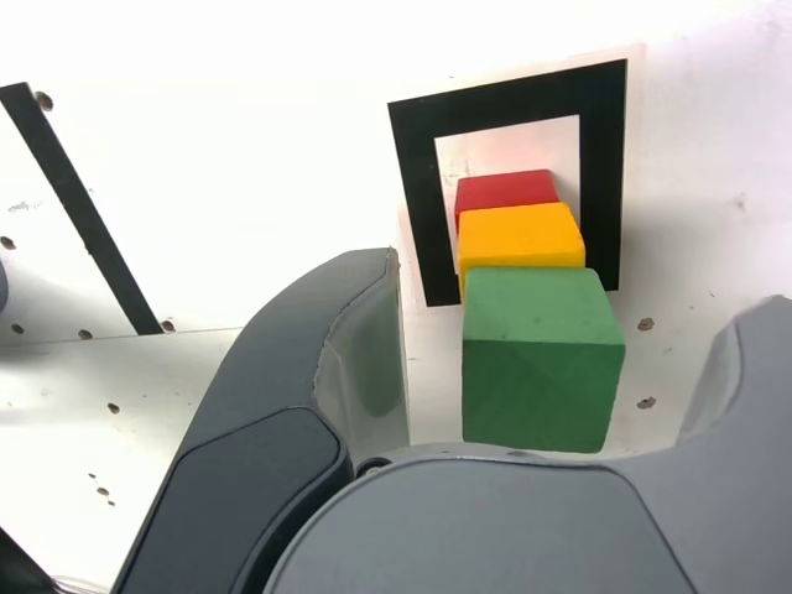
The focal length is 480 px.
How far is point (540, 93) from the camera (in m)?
0.199
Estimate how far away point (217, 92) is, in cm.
22.0
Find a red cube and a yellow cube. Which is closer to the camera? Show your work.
Red cube: pixel (521, 188), depth ≈ 20.0 cm
Yellow cube: pixel (537, 234), depth ≈ 16.2 cm
Compare the depths: 16.2 < 20.0
Answer: yellow cube
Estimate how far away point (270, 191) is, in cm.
24.1
